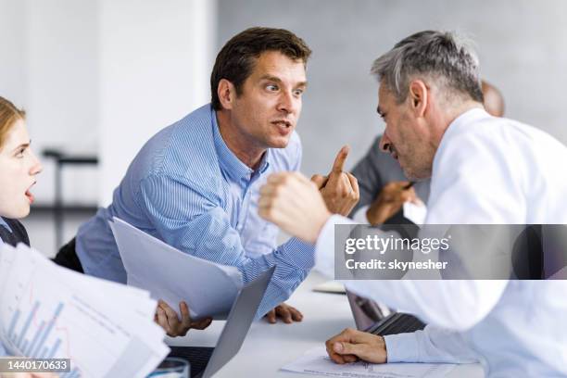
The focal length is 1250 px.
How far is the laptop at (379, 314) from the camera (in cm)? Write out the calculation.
Endpoints: (346, 294), (425, 325)
Actual size ≈ 14.9 cm
Apparent size = √((425 - 346)² + (325 - 294)²) = 85 px
Depth = focal length · actual size / apparent size = 1250 · 14.9 / 85 = 219.1 cm
